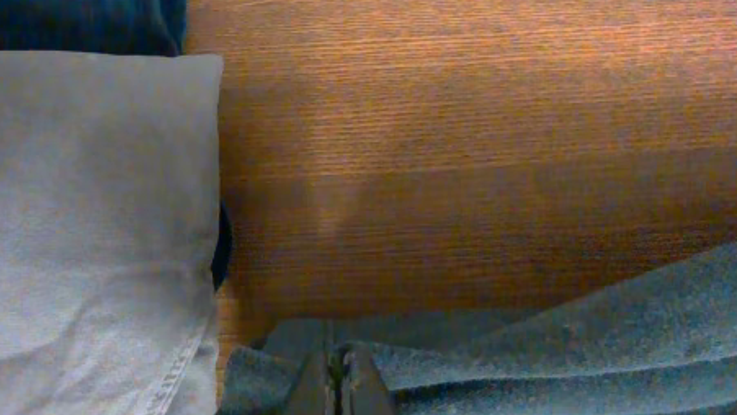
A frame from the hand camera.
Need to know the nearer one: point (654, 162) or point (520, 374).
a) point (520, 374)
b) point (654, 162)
a
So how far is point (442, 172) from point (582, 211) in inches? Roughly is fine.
3 in
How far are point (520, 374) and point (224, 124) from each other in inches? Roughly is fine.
7 in
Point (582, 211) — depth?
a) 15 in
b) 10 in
b
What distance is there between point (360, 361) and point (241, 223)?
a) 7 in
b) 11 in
a
